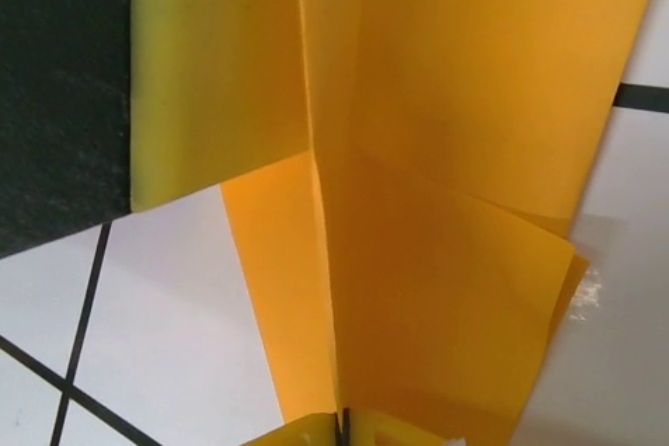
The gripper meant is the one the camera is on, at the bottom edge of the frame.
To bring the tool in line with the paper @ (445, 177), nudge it right.
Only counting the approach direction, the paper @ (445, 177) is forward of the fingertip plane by 1 in.
